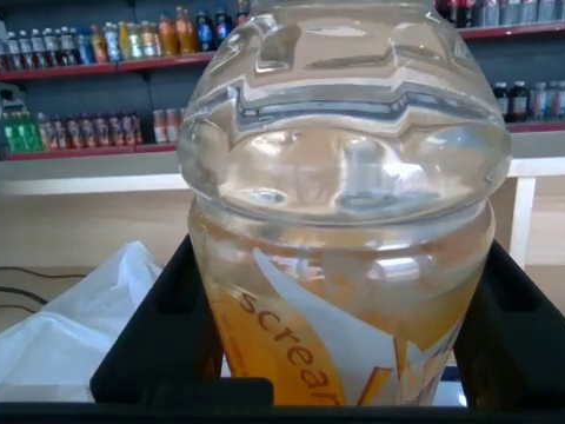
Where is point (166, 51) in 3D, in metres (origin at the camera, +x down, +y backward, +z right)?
(-0.732, -1.792, -0.523)

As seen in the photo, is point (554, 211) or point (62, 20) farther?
point (62, 20)

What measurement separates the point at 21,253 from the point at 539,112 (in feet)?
6.316

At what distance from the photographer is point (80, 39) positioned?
175.7 centimetres

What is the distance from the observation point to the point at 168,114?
188.7 cm

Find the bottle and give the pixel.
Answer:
(349,236)

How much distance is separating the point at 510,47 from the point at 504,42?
0.122 ft

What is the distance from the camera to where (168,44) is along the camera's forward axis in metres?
1.778

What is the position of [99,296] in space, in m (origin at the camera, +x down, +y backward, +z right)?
(0.075, -0.350, -0.160)

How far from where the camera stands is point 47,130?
6.206 ft

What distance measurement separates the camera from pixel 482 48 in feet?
5.657

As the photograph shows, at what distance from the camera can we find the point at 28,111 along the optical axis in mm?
2040

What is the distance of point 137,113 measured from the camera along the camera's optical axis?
6.429ft

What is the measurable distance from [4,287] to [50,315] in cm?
27.8

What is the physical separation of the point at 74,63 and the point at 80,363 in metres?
1.846

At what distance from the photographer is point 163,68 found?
1.966 m

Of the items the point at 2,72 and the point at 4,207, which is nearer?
the point at 4,207
